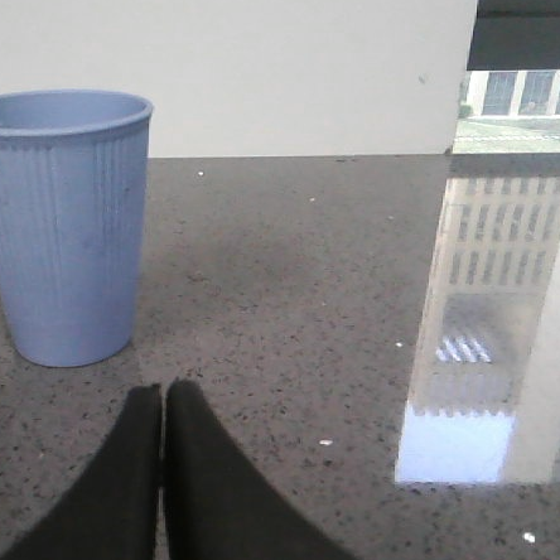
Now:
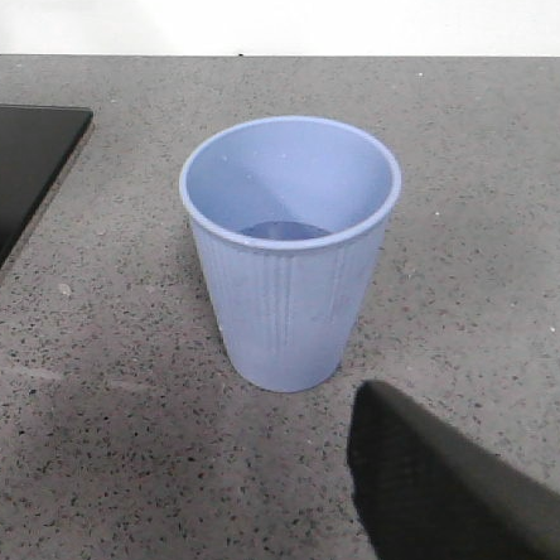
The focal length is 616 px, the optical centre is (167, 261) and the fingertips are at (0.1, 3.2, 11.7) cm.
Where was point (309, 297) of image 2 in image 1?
[76, 209]
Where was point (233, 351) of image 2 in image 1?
[13, 318]
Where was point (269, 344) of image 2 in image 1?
[45, 288]
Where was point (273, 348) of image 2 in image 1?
[49, 293]
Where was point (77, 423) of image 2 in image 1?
out of view
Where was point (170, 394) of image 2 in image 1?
out of view
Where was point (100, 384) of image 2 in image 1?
out of view
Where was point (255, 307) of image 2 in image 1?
[23, 229]
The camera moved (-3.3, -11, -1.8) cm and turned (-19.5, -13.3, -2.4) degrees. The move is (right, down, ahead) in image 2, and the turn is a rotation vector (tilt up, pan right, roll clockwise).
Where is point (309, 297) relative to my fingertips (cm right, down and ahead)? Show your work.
Same point in image 1: (76, 209)
Lens distortion: small
Without the rotation = (76, 209) rotated by (19.5, 13.3, 2.4) degrees = (227, -18)
Disparity in y = -18 − 297 = -315 px
Pixels from centre = -18 − 261 = -279 px
Depth = (focal length × move down − pixels from centre × move ahead) ÷ disparity = (616 × (-11) − (-279) × (-1.8)) ÷ (-315) = (-6776 − 502.2) ÷ (-315) = -7278.2 ÷ (-315) = 23.1 cm
Right of the camera = (x − centre x) × depth ÷ focal length = (309 − 167) × 23.1 ÷ 616 = 5.3 cm
Down from the camera = (y − centre y) × depth ÷ focal length = (297 − 261) × 23.1 ÷ 616 = 1.4 cm
From the fingertips = (right, down, depth) − fingertips = (5.3, 1.4, 23.1) − (0.1, 3.2, 11.7) = (5.2, -1.8, 11.4) cm
Between the fingers? no
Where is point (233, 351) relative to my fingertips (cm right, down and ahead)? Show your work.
Same point in image 1: (13, 318)
Lens distortion: small
Without the rotation = (13, 318) rotated by (19.5, 13.3, 2.4) degrees = (160, 102)
Disparity in y = 102 − 351 = -249 px
Pixels from centre = 102 − 261 = -159 px
Depth = (focal length × move down − pixels from centre × move ahead) ÷ disparity = (616 × (-11) − (-159) × (-1.8)) ÷ (-249) = (-6776 − 286.2) ÷ (-249) = -7062.2 ÷ (-249) = 28.4 cm
Right of the camera = (x − centre x) × depth ÷ focal length = (233 − 167) × 28.4 ÷ 616 = 3.0 cm
Down from the camera = (y − centre y) × depth ÷ focal length = (351 − 261) × 28.4 ÷ 616 = 4.1 cm
From the fingertips = (right, down, depth) − fingertips = (3.0, 4.1, 28.4) − (0.1, 3.2, 11.7) = (2.9, 0.9, 16.7) cm
Between the fingers? no
